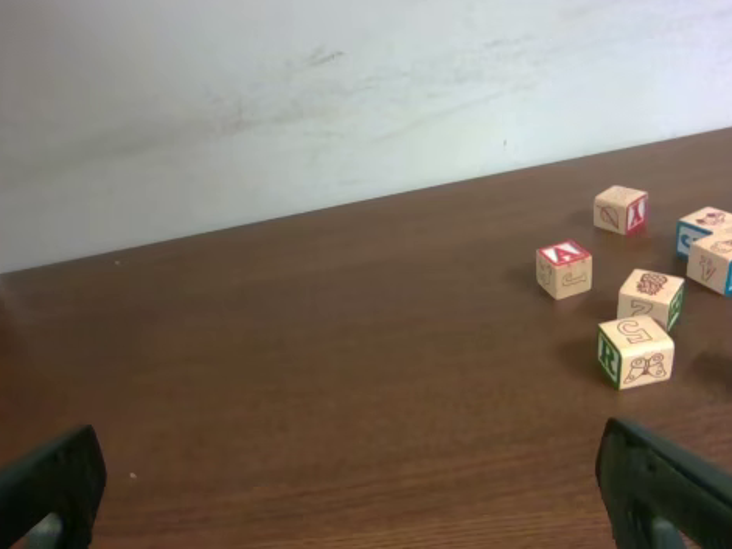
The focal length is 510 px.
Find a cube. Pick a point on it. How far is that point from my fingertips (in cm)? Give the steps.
Where the fingertips would meet: pixel (348, 449), depth ≈ 9.5 cm
Cube: pixel (634, 339), depth ≈ 29.2 cm
Forward = object depth − fingertip depth = 29.2 − 9.5 = 19.7 cm
Right of the fingertips ≈ 16.4 cm
Down from the fingertips ≈ 0.7 cm
Straight-line distance = √(forward² + right² + down²) = √(19.7² + 16.4² + 0.7²) = 25.6 cm
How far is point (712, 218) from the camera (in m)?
0.380
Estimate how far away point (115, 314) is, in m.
0.523
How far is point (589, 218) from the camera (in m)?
0.480
